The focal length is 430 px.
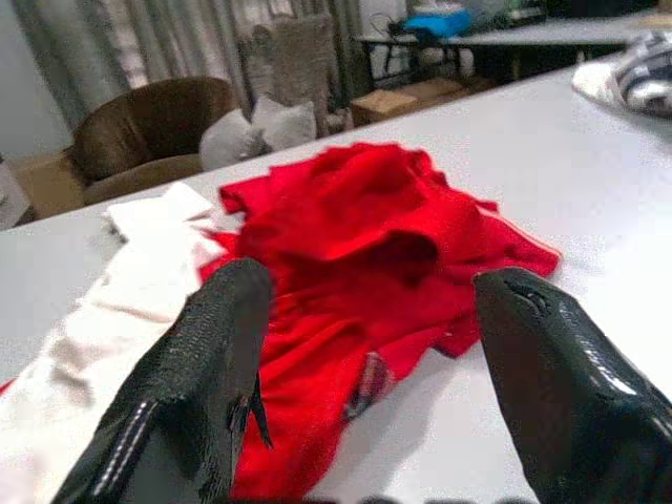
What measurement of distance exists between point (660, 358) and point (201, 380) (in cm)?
26.9

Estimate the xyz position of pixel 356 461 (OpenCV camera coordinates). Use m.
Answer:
(0.010, 0.104, 0.212)

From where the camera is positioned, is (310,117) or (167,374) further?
(310,117)

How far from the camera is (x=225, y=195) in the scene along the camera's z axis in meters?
0.534

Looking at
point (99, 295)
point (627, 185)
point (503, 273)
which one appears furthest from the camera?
point (627, 185)

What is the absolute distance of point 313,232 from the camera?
9.62 inches

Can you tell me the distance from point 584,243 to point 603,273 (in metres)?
0.043

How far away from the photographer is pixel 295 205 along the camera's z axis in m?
0.265

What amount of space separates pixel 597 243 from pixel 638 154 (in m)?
0.207

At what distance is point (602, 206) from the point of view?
38.4 cm

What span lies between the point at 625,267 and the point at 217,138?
1.241m

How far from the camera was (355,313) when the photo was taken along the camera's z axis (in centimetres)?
24.0

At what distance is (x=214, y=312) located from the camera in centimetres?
7.2

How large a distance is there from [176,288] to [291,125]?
111.9 centimetres

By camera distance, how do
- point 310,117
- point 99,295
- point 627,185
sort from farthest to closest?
point 310,117
point 627,185
point 99,295

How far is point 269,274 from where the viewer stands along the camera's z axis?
0.340 ft

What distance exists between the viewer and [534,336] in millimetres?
72

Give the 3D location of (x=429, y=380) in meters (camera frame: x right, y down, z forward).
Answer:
(0.054, 0.074, 0.247)

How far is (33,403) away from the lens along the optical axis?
21.4 cm

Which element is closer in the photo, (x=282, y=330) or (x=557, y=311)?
(x=557, y=311)

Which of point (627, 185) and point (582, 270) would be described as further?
point (627, 185)

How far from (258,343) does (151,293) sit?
21.1cm

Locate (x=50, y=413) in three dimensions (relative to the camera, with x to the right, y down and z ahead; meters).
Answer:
(-0.138, 0.077, 0.205)
